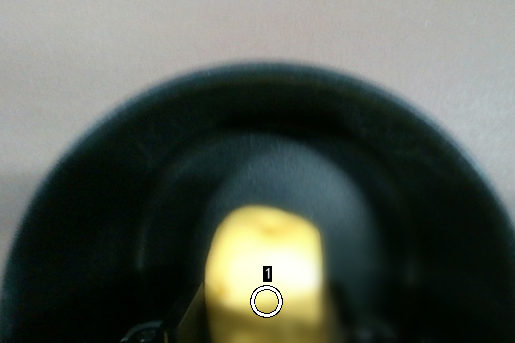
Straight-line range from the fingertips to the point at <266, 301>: 2cm.
